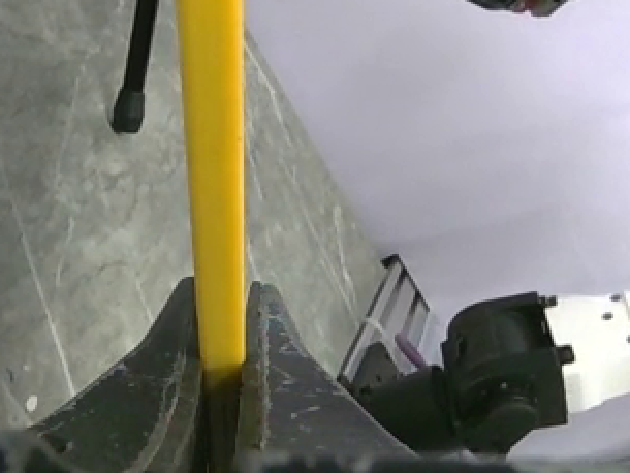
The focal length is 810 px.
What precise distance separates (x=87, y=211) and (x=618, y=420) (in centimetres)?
63.4

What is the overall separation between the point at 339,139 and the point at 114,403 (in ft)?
2.493

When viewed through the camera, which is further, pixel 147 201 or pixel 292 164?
pixel 292 164

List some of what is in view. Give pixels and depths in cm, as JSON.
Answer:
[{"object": "yellow strip", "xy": [203, 13], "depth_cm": 7.0}]

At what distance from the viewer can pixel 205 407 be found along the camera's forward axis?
87 millimetres

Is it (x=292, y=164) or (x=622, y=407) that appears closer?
(x=292, y=164)

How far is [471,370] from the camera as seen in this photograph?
0.532 meters

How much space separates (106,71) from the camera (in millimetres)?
501

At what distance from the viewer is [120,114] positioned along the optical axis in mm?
473

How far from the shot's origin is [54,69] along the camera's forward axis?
451mm

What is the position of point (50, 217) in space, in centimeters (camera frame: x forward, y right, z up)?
(39.0, -13.0, 0.9)

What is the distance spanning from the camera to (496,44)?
77.3 centimetres

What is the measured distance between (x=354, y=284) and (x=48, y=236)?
387mm

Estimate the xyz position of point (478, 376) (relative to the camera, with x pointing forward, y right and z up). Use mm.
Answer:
(525, 103, -89)

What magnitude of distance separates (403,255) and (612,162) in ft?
0.737

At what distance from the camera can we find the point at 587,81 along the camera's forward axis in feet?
2.507

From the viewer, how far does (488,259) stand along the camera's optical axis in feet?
2.761

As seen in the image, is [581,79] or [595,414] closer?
[581,79]
